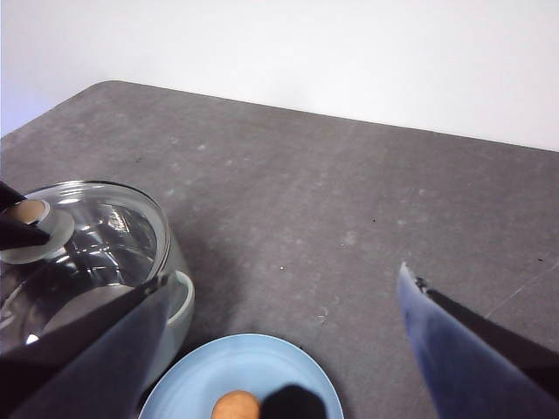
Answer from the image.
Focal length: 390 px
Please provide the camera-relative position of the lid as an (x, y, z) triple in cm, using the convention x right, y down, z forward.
-22.3, 4.6, 49.4

